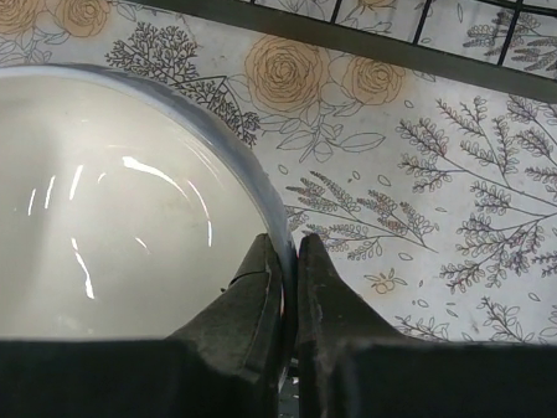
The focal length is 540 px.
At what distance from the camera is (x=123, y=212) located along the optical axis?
170mm

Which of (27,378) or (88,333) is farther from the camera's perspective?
(88,333)

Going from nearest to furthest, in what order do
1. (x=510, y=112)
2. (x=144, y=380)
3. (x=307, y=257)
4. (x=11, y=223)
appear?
(x=144, y=380) < (x=307, y=257) < (x=11, y=223) < (x=510, y=112)

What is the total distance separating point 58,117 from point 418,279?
0.173m

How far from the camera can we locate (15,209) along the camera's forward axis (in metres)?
0.164

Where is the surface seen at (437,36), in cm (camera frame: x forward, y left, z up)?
(23.7, -7.2, 7.8)

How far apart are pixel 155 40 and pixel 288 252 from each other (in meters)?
0.173

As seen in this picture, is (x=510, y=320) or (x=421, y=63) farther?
(x=510, y=320)

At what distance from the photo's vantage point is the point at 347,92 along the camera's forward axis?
9.70 inches

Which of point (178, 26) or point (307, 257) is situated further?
point (178, 26)

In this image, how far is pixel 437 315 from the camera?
25.2cm

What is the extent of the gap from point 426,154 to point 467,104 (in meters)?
0.029

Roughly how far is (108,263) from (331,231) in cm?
11.3

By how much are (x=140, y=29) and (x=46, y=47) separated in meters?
0.050

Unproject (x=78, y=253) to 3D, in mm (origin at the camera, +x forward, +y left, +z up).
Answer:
(174, 64, -14)

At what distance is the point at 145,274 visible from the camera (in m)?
0.175

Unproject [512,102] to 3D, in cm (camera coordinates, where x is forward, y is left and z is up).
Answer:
(23.6, -10.6, 4.8)

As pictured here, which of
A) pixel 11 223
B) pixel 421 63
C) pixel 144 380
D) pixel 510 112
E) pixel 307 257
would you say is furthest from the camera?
pixel 510 112

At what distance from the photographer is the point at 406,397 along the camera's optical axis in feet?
0.106

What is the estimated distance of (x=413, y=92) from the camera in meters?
0.242

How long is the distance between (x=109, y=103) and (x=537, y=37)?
7.41 inches

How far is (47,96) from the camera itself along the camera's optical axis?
0.457ft

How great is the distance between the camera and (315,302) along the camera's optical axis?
0.095 m
